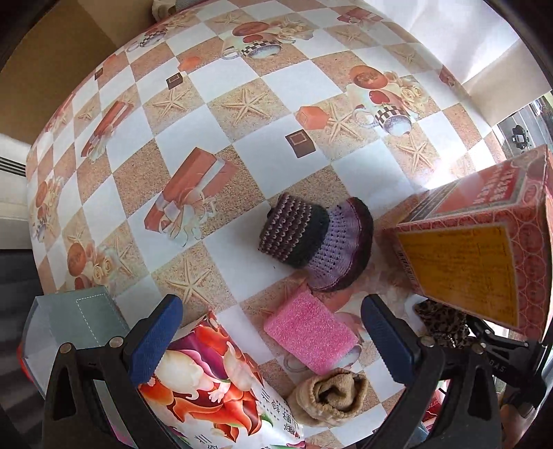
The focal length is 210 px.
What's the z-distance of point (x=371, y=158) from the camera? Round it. ~17 cm.
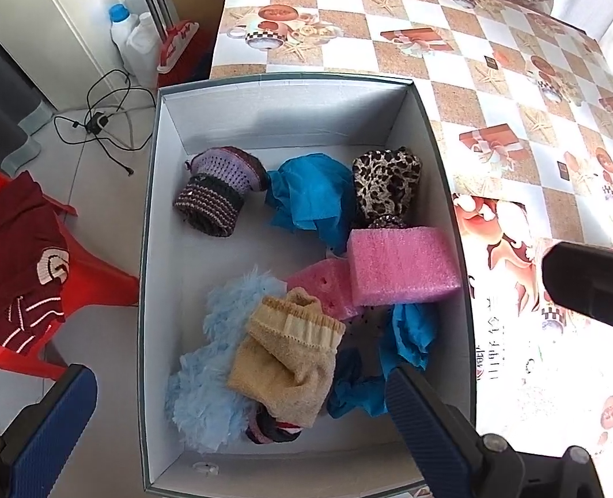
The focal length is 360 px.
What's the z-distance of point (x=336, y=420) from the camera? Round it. ~26 cm.
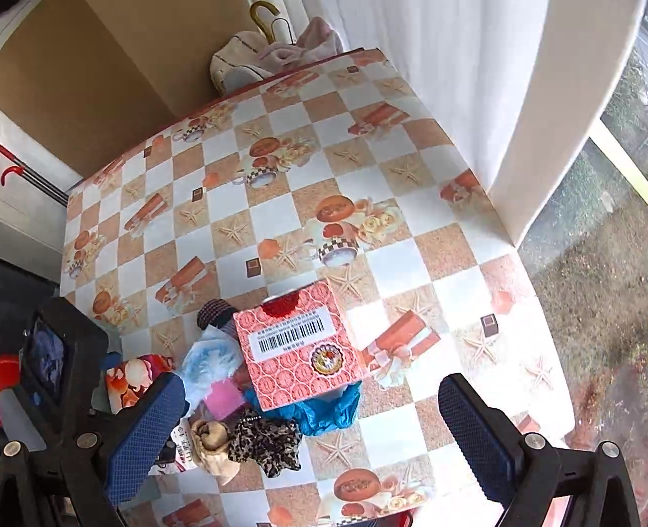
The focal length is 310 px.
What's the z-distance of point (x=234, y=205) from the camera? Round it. ~45 cm.
